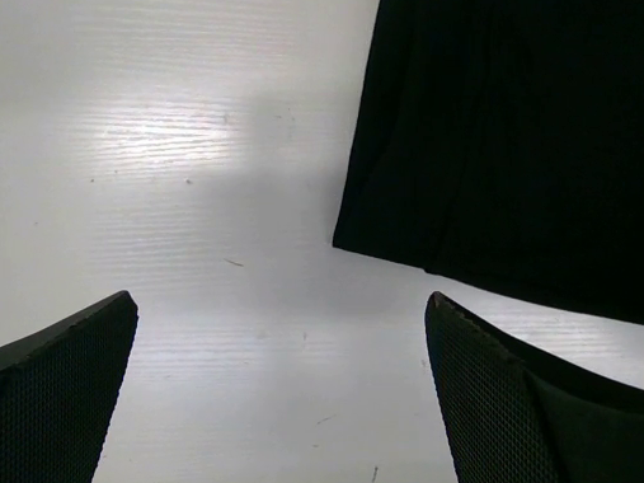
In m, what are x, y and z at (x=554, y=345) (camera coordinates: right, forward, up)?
(0.162, 0.354, -0.072)

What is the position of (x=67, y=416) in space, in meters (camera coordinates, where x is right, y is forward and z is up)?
(-0.054, 0.102, -0.037)

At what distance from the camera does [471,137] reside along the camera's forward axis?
315 millimetres

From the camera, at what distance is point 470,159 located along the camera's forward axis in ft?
1.042

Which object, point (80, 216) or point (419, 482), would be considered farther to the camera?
point (419, 482)

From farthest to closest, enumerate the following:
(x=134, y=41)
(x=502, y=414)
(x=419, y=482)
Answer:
(x=419, y=482) → (x=134, y=41) → (x=502, y=414)

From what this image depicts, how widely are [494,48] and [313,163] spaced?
0.427 ft

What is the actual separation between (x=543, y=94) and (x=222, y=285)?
233mm

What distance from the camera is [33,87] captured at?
0.279m

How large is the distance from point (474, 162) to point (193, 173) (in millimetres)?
175

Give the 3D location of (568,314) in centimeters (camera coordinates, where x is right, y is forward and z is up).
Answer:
(17.0, 35.1, -5.0)

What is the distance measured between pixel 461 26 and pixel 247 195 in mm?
164

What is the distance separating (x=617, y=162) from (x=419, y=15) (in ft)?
0.525

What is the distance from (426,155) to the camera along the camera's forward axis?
31.4 cm

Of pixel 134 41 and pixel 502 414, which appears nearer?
pixel 502 414

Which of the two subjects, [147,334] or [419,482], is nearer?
[147,334]

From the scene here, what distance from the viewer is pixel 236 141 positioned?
30.0 cm

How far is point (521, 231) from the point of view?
33.0cm

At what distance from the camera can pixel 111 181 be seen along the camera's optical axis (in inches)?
11.61

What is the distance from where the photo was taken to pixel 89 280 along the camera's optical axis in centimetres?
30.5

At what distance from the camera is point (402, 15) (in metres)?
0.295

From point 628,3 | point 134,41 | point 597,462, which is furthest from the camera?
point 628,3

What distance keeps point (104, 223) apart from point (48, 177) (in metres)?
0.042
